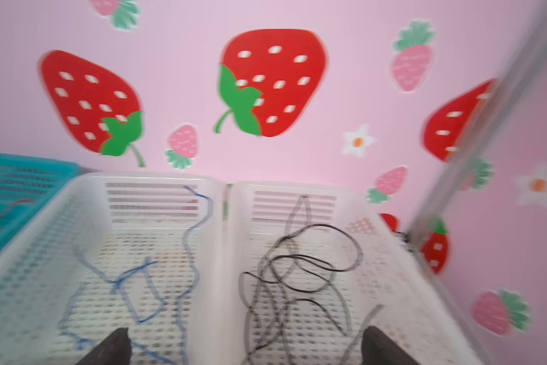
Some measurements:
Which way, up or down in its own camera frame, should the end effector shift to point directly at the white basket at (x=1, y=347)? down
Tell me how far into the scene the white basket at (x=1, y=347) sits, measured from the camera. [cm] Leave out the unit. 26.3
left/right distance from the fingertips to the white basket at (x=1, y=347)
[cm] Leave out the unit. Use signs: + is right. -26.9
